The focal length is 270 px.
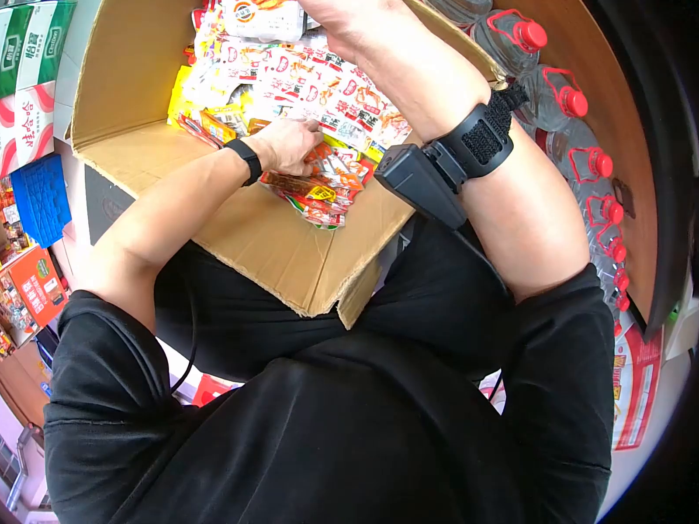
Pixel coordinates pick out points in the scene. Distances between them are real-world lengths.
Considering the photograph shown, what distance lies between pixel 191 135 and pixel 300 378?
572mm

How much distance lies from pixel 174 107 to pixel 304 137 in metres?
0.375

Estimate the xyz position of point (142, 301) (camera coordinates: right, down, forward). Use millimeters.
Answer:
(-177, 40, 180)

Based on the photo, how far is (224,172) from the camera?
0.927ft

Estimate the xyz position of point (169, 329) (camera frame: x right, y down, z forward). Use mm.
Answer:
(-269, 111, 334)

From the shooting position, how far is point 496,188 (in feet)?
0.516

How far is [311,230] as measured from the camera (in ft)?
1.714

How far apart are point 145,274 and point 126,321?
62mm

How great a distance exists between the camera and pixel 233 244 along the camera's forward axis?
36.1 centimetres

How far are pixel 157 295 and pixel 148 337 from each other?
22.2 cm

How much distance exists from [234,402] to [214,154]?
30.4cm

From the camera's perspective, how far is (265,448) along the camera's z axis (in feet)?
0.523

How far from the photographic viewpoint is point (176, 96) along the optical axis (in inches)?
17.18

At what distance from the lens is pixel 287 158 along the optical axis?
385 mm

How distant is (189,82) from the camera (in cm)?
37.4

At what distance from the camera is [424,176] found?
16.0 cm

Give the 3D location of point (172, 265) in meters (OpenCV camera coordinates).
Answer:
(-0.269, 0.011, 0.346)
